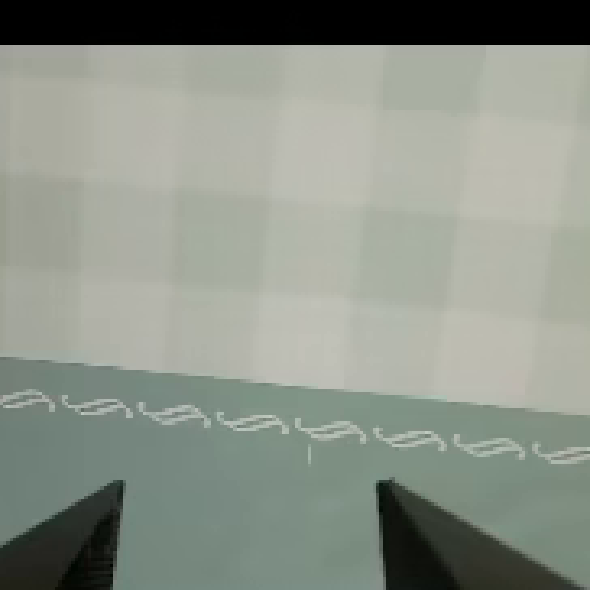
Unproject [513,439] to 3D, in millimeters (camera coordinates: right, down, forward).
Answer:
(99, 66, 342)

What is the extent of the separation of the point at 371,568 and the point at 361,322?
11.8 centimetres

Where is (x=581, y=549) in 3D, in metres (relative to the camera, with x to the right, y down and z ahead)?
(0.133, 0.119, 0.348)

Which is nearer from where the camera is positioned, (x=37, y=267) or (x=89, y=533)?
(x=89, y=533)

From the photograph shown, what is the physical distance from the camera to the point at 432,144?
1.068ft

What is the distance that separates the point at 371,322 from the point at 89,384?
13.2 cm

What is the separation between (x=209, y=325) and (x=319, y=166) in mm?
84

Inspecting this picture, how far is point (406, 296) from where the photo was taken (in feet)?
1.094

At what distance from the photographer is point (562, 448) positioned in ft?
1.126

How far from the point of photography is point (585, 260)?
33.3 centimetres

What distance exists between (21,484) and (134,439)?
0.059m

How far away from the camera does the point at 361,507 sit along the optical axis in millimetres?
343

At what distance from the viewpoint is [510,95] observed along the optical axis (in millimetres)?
323

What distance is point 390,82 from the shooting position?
0.322m

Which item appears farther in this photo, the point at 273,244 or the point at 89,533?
the point at 273,244

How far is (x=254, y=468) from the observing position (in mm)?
340

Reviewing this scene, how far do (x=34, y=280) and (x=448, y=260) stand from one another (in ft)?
0.603

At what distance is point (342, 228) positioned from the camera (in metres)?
0.329

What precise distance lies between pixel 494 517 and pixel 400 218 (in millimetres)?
145

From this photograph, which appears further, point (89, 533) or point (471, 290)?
point (471, 290)

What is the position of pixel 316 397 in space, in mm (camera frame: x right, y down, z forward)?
(10, 47, 338)
